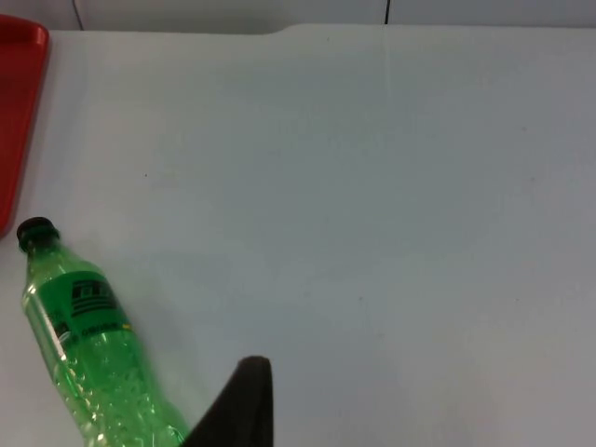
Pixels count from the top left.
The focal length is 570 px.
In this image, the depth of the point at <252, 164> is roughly 57 cm.
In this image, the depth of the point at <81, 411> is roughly 36 cm.
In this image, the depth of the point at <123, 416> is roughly 36 cm.
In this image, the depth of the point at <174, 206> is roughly 53 cm.
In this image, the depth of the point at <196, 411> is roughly 40 cm.
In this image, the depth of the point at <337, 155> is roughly 58 cm.
